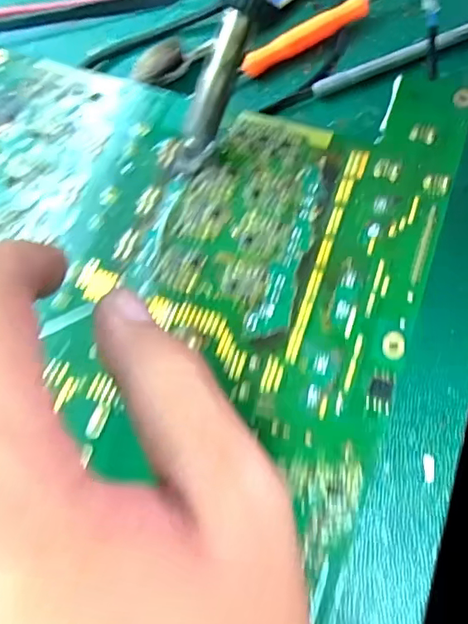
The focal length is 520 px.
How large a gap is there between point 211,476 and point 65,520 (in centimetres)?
3.0

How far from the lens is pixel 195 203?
0.197 m

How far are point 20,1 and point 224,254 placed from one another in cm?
21.8

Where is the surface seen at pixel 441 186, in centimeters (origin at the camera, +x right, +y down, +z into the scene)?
(7.5, -4.5, 17.5)

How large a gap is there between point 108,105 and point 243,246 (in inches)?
3.23

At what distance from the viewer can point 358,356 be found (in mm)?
173

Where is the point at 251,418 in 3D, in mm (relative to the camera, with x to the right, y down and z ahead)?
(7, 34, 174)

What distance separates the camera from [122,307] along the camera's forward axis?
5.03 inches

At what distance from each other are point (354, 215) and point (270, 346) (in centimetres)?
5.6

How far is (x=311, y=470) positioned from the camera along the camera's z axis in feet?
0.551

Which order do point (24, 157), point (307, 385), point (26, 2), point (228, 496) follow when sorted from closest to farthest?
point (228, 496) → point (307, 385) → point (24, 157) → point (26, 2)

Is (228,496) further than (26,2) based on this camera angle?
No

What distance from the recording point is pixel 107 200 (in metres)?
0.205

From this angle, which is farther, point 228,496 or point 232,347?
point 232,347

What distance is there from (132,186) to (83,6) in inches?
6.14

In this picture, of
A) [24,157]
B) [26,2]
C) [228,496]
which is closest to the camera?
[228,496]

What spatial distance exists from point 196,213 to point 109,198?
0.111ft

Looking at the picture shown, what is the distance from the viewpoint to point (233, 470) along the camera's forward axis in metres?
0.103

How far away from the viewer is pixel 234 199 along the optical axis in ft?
0.636

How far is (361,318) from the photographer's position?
0.176 m

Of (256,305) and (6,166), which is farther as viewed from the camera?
(6,166)

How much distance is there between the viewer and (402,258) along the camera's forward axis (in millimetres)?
175

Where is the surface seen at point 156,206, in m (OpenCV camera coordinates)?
(-0.026, -0.039, 0.199)
